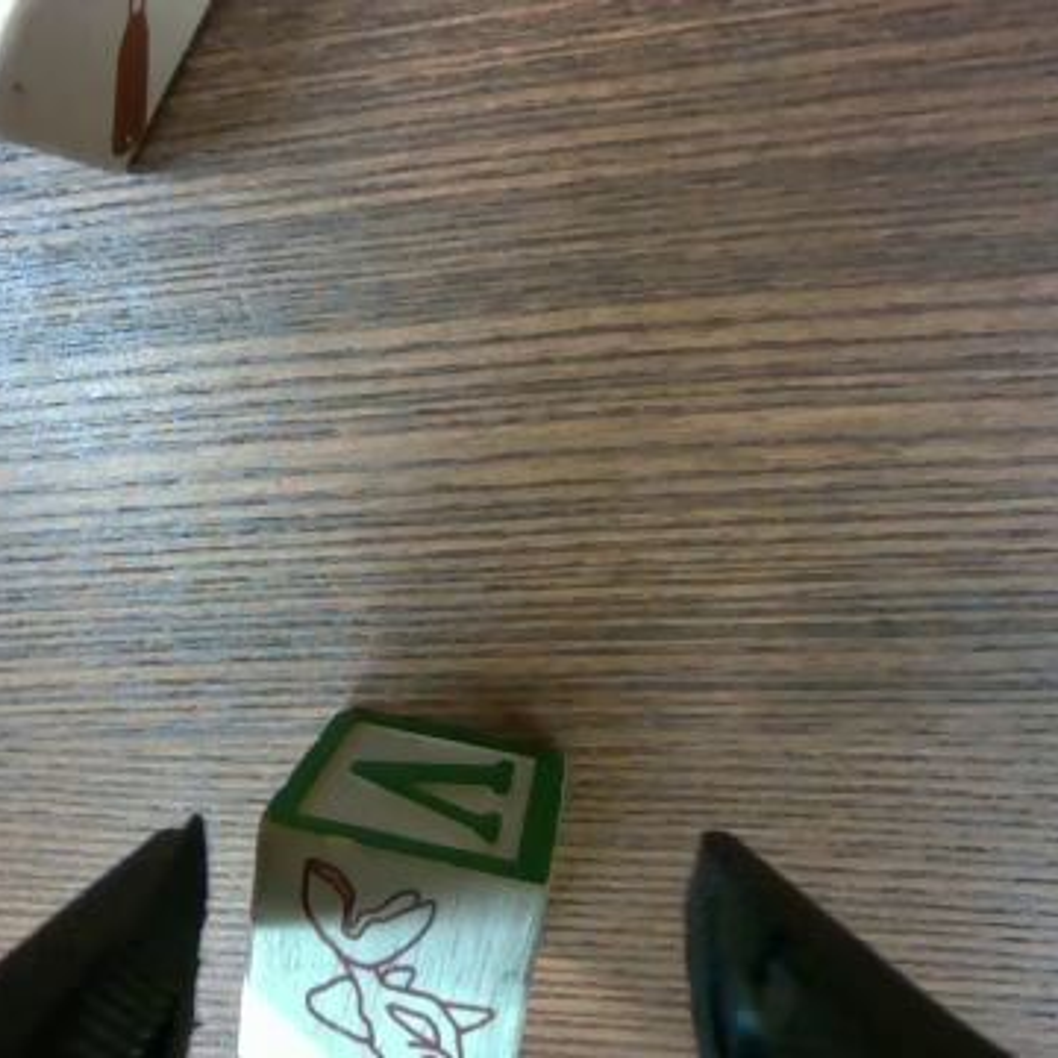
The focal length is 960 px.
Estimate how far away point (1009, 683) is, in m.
0.108
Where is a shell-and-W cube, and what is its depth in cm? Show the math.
Pixel: (412, 818)
Opposite edges: (256, 876), (540, 922)
Size in the image = √((540 − 256)² + (922 − 876)²) = 288 px
True size ≈ 2.9 cm
Depth = focal length × true size ÷ size in the image = 960 × 2.9 ÷ 288 = 9.7 cm
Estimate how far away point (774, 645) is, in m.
0.112
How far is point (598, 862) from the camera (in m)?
0.122
